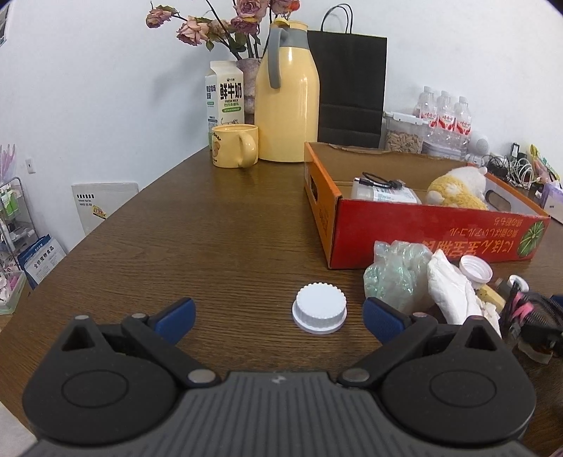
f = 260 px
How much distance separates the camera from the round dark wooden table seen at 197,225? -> That's 0.31 metres.
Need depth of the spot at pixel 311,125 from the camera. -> Around 0.52 metres.
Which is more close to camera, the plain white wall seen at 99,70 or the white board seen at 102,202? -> I'd say the plain white wall.
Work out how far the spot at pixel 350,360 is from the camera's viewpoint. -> 0.16 metres, roughly.
